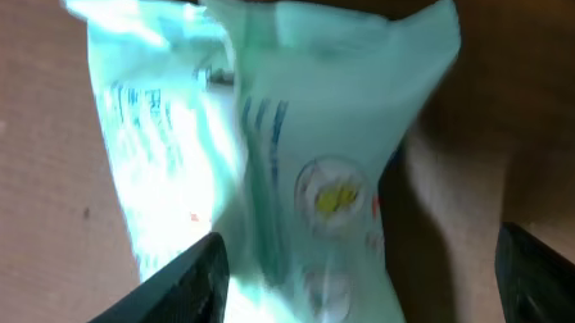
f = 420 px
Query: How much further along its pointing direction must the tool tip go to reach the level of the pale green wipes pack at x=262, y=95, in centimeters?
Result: 0.9 centimeters
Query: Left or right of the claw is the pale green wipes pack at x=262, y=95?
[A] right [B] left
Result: [B] left
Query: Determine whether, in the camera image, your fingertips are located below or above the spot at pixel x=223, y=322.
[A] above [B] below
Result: [A] above
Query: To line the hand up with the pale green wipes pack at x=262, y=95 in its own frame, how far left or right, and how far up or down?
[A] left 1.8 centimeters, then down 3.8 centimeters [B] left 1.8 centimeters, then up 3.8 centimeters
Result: [B] left 1.8 centimeters, then up 3.8 centimeters
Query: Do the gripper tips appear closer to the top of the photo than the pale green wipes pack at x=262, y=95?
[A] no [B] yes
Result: [A] no
